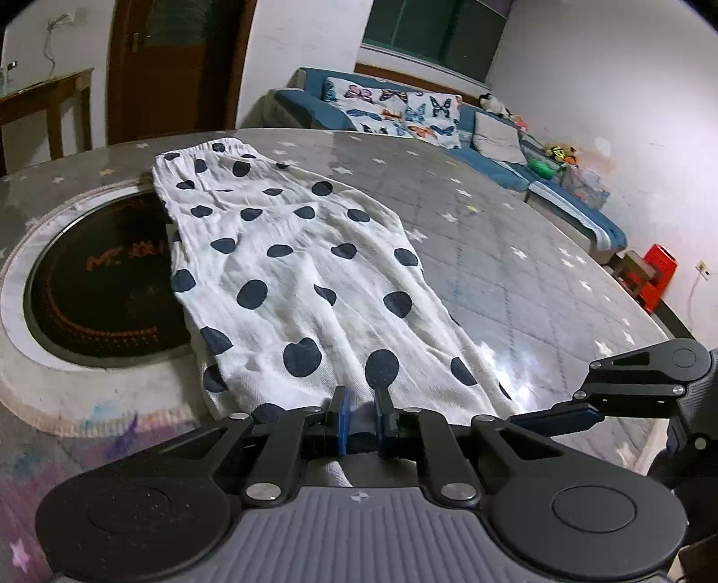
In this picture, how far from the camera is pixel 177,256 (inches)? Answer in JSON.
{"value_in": 7.5}
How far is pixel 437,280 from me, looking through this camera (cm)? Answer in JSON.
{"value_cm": 27.9}
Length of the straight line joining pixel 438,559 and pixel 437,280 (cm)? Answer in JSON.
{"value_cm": 25.4}
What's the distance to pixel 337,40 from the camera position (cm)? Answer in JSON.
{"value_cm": 167.4}
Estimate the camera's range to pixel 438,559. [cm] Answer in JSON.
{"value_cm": 4.1}
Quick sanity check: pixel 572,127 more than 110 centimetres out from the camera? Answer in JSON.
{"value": true}
